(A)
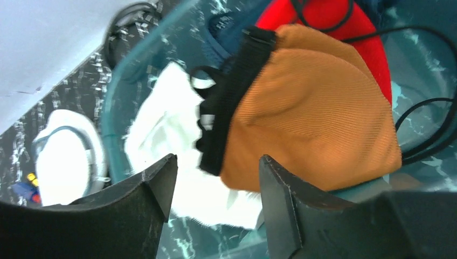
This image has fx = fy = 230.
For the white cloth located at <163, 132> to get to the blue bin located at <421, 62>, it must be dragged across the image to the right.
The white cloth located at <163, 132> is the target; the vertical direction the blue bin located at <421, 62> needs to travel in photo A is down.
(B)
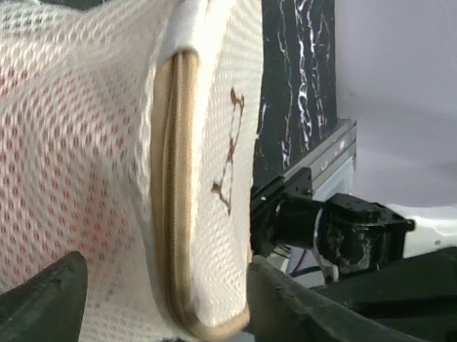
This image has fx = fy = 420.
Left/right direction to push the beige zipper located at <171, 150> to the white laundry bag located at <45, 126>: left.
